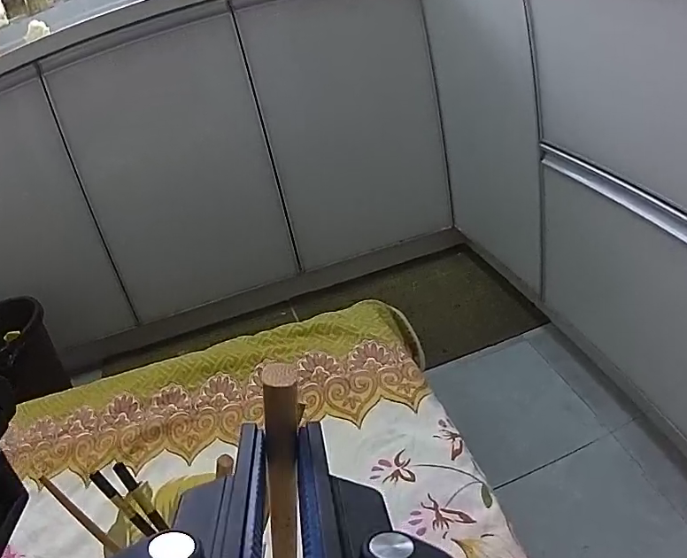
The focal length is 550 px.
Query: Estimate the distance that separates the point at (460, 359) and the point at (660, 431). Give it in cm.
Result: I'd say 42.5 cm.
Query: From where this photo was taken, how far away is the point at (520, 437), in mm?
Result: Estimated at 867 mm.
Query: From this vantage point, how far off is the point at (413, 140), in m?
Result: That's 1.212 m.
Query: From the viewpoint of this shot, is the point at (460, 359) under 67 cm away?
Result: No.
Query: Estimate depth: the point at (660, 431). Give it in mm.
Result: 795 mm.
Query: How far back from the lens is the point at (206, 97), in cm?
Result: About 103.0 cm from the camera.
